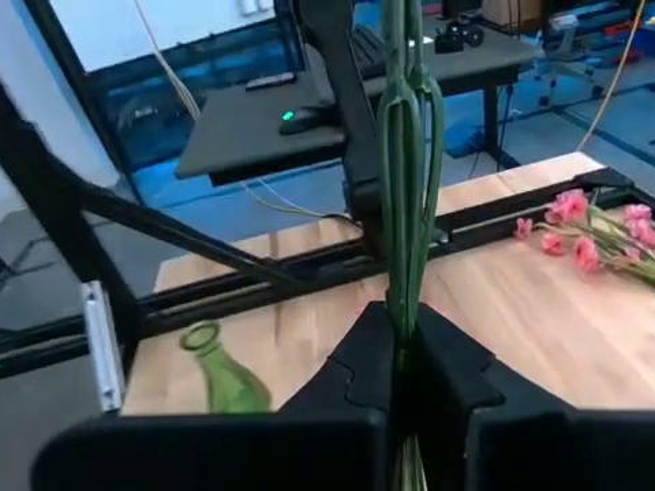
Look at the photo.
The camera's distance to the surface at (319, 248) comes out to 66.4cm.
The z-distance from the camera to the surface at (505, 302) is 52.1cm.
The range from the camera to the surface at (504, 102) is 314.1cm.
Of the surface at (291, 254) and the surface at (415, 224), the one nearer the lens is the surface at (415, 224).
